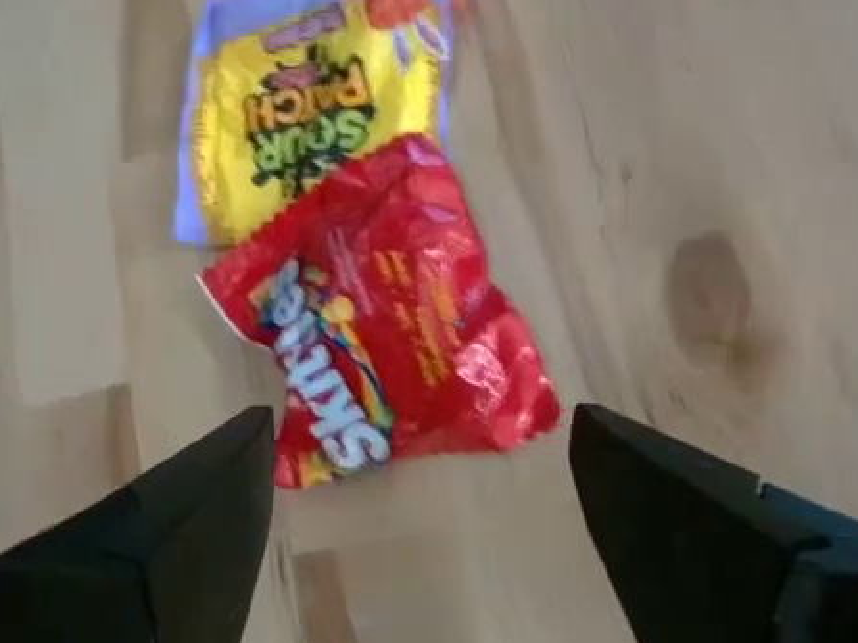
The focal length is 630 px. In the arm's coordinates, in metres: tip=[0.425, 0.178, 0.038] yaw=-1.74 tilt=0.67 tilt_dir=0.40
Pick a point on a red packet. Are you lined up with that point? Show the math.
Red packet: pixel (390, 344)
Going straight down, the gripper lands at: (479, 434)
Gap right in the picture ≈ -0.018 m
Gap up in the picture ≈ 0.020 m
Picture right, in the arm's axes = (cos(yaw), sin(yaw)) = (cos(-1.74), sin(-1.74)) = (-0.168, -0.986)
Picture up, in the arm's axes = (-sin(yaw), cos(yaw)) = (0.986, -0.168)
Move = gap right * picture right + gap up * picture up = -0.018 * (-0.168, -0.986) + 0.020 * (0.986, -0.168) = (0.023, 0.014) m
Goal = tip + move = (0.425, 0.178) + (0.023, 0.014) = (0.448, 0.192) m
Length of the move = sqrt(0.023^2 + 0.014^2) = 0.027 m
Lined up (within 0.02 m)? 0.027 >= 0.02, so no
